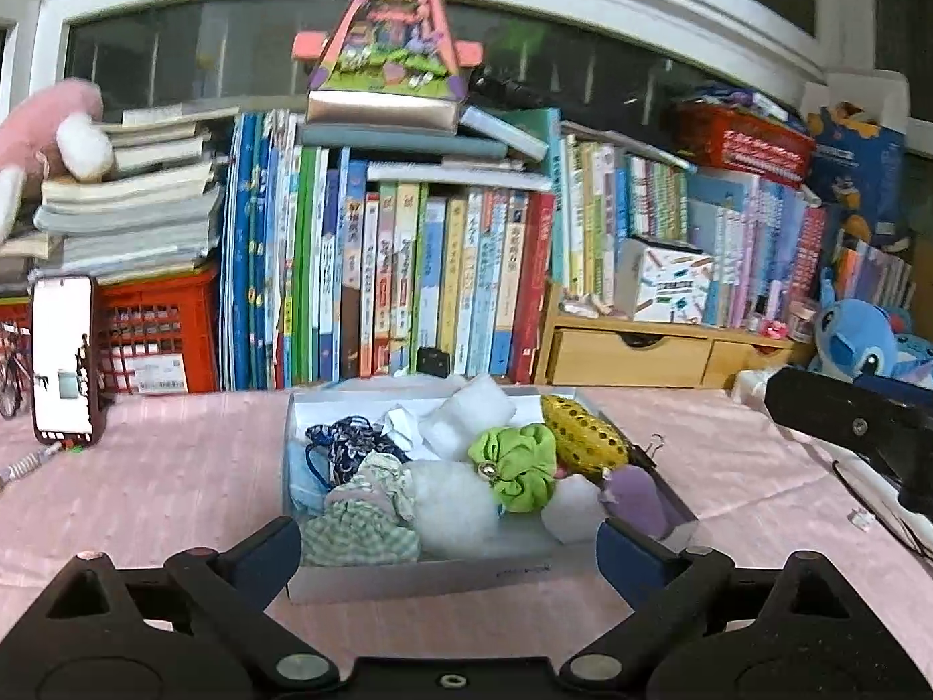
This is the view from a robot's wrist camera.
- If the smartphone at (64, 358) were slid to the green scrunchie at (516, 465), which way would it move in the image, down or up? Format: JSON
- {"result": "down"}
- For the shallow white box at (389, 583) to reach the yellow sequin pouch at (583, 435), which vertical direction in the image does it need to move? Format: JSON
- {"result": "up"}
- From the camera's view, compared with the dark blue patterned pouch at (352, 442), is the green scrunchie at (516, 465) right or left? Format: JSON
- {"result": "right"}
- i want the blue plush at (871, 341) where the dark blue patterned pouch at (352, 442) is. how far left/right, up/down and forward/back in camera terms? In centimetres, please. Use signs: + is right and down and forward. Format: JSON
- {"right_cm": -64.8, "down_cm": 11.3, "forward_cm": -11.1}
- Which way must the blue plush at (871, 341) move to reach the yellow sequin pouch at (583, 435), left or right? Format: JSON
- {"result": "left"}
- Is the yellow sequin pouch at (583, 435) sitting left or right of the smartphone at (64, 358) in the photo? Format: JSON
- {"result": "right"}
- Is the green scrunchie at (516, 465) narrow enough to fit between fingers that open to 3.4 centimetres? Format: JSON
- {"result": false}
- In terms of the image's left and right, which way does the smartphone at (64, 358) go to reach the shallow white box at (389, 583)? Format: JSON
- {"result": "right"}
